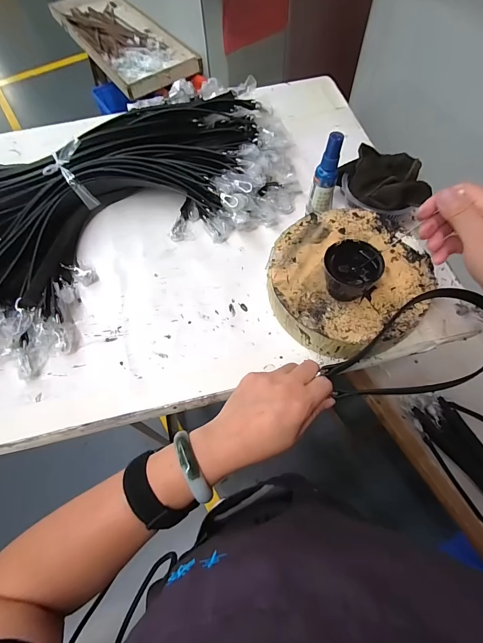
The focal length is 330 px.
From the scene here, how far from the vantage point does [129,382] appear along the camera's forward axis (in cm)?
41.5

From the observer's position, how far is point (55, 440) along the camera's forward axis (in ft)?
1.295

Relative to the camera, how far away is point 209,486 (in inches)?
11.03

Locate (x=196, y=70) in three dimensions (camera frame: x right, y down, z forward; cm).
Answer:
(-20.8, -116.0, 155.1)

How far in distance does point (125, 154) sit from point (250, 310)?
303 millimetres

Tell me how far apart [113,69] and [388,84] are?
134.7 centimetres

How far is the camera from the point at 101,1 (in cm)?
192.7

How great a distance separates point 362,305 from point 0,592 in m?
0.413

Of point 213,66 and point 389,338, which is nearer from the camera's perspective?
point 389,338

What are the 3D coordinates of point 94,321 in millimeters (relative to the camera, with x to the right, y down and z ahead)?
(-202, 1, 456)

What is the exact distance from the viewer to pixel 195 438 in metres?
0.292

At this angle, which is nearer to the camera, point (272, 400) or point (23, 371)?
point (272, 400)

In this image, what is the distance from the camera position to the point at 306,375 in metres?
0.314

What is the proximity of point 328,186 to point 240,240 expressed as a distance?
0.146m

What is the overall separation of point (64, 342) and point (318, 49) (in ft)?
4.427

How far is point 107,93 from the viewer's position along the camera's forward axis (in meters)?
2.117

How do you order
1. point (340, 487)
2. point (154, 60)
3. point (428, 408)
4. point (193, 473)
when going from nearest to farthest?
point (193, 473)
point (428, 408)
point (340, 487)
point (154, 60)

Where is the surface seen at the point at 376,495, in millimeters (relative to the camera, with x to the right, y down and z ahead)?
(489, 634, 1187)

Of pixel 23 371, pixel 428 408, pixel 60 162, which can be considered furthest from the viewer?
pixel 428 408

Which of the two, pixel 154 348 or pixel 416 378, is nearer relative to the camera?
pixel 154 348

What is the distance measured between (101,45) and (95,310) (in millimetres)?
1876

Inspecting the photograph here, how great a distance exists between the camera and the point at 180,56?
1.607 metres

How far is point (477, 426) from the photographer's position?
786 millimetres
